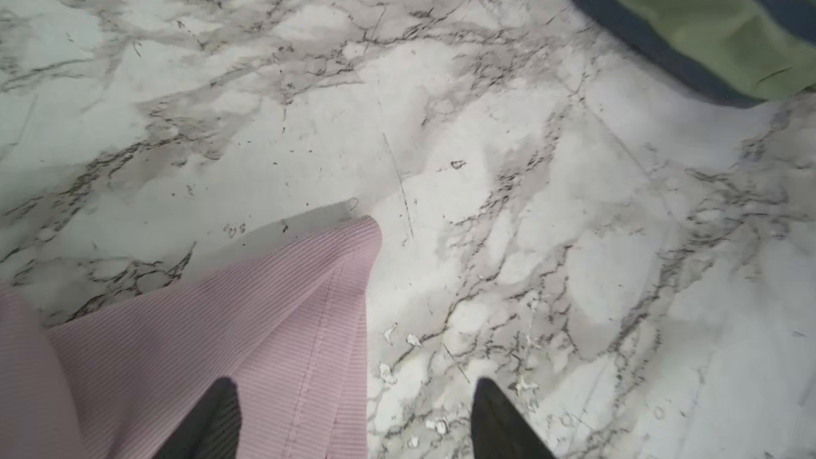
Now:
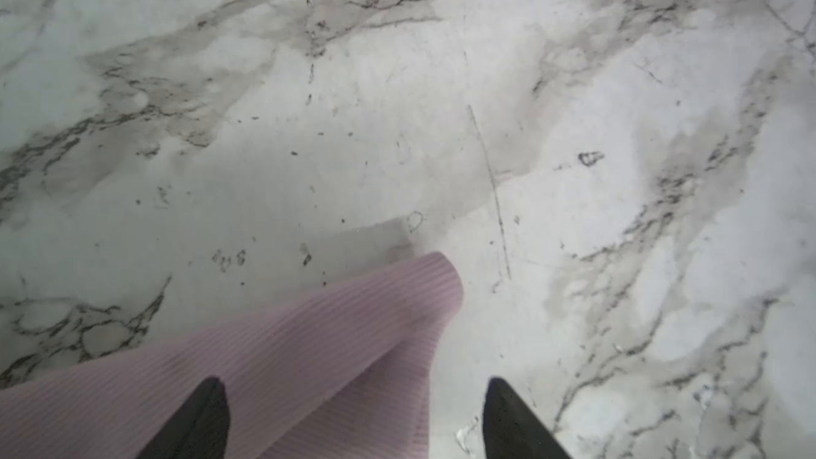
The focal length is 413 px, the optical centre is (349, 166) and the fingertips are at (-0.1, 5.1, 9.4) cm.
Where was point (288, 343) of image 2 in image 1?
[277, 273]
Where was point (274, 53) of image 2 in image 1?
[260, 102]
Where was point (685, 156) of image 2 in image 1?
[514, 162]
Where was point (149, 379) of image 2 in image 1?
[189, 296]
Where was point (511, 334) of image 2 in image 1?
[415, 271]
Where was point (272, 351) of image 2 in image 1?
[267, 277]
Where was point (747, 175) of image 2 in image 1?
[550, 173]
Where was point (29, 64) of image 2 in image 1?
[97, 108]
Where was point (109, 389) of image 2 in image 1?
[163, 304]
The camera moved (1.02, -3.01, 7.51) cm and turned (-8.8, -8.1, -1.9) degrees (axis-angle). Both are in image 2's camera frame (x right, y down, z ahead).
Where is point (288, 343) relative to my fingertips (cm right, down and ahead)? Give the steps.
Same point in image 1: (277, 273)
Lens distortion: small
Corrected for the turn = (277, 273) rotated by (8.8, 8.1, 1.9) degrees = (335, 205)
Disparity in y = 205 - 343 = -138 px
Pixels from centre = 205 - 166 = 39 px
Depth = (focal length * move down - pixels from centre * move ahead) / disparity = (413 * (-3.01) - 39 * 7.51) / (-138) = (-1243.13 - 292.89) / (-138) = -1536.02 / (-138) = 11.1 cm
Right of the camera ~ -1.6 cm
Down from the camera ~ 4.4 cm
From the fingertips = (right, down, depth) - fingertips = (-1.6, 4.4, 11.1) - (-0.1, 5.1, 9.4) = (-1.5, -0.7, 1.7) cm
Would the fingertips close on that exact spot? no
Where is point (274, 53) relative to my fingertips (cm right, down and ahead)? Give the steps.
Same point in image 1: (260, 102)
Lens distortion: small
Corrected for the turn = (260, 102) rotated by (8.8, 8.1, 1.9) degrees = (321, 35)
Disparity in x = 321 - 274 = 47 px
Pixels from centre = 321 - 349 = -28 px
Depth = (focal length * move right - pixels from centre * move ahead) / disparity = (413 * 1.02 - (-28) * 7.51) / 47 = (421.26 - (-210.28)) / 47 = 631.54 / 47 = 13.4 cm
Right of the camera ~ -2.5 cm
Down from the camera ~ -3.4 cm
From the fingertips = (right, down, depth) - fingertips = (-2.5, -3.4, 13.4) - (-0.1, 5.1, 9.4) = (-2.4, -8.5, 4.0) cm
Would the fingertips close on that exact spot? no
